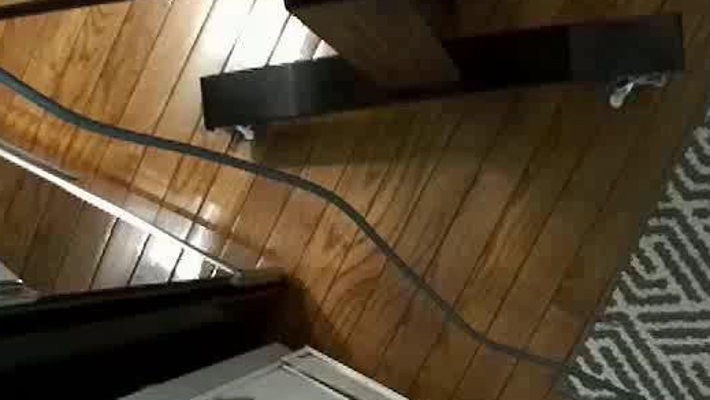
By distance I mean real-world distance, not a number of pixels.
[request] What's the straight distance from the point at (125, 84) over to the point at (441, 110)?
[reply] ~1.5 ft
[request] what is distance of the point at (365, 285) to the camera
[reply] ~4.5 ft
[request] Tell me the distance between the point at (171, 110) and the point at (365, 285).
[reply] ~1.2 ft
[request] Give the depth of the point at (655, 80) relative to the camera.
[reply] ~4.0 ft
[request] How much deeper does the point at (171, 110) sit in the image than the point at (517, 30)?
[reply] ~0.8 ft
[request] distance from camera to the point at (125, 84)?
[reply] ~4.8 ft
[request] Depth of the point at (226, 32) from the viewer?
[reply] ~4.7 ft
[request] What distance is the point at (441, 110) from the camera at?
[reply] ~4.4 ft
